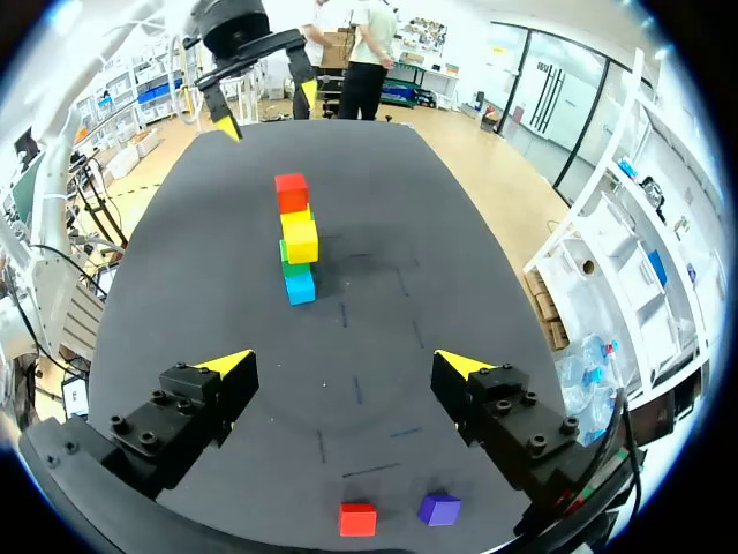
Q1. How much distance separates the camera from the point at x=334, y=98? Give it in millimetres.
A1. 2674 mm

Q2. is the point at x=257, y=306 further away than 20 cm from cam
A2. Yes

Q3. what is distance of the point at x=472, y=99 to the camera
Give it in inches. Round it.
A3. 120 in

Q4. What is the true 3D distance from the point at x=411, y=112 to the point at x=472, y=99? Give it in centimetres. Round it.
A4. 145 cm

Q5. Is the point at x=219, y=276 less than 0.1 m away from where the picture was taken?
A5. No

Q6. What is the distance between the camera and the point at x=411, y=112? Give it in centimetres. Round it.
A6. 280 cm

